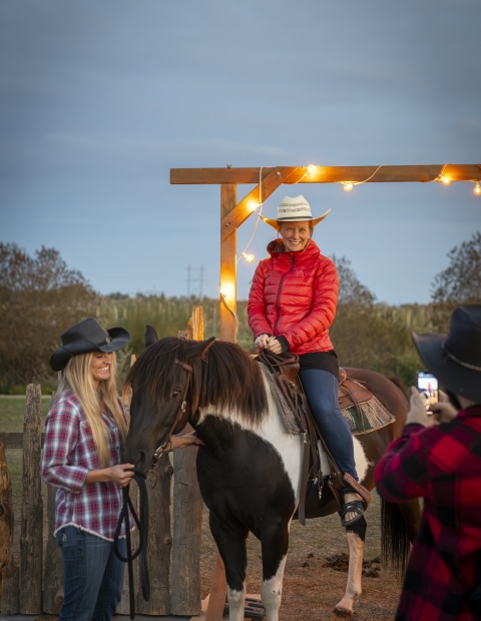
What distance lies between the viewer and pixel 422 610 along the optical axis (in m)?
1.92

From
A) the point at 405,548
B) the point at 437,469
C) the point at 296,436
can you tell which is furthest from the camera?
the point at 405,548

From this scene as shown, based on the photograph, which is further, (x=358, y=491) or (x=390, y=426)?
(x=390, y=426)

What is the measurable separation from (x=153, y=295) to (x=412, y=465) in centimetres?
1788

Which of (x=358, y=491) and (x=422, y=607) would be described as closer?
(x=422, y=607)

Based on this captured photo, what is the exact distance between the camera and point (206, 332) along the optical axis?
19.5 metres

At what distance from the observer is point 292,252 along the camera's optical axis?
14.4 feet

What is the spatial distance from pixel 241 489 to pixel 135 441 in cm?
87

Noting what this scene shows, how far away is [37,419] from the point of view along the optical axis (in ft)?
14.7

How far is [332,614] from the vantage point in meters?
4.59

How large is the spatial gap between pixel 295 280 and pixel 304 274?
0.24ft

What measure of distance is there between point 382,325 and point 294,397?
44.1 feet

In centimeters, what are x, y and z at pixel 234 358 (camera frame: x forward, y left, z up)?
(356, 3, -26)

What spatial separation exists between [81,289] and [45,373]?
236 centimetres

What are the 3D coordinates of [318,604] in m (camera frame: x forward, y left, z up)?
(4.80, -0.58, -2.18)

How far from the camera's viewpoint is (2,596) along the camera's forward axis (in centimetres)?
454

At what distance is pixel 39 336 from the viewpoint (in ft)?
54.4

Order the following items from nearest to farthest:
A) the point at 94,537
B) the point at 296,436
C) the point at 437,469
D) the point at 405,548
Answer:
the point at 437,469
the point at 94,537
the point at 296,436
the point at 405,548

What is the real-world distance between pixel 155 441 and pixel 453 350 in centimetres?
159

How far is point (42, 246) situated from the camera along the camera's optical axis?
17.0 metres

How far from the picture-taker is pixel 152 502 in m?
4.62

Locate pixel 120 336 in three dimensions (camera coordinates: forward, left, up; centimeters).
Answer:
(329, 61, -13)

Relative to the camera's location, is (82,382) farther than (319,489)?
No
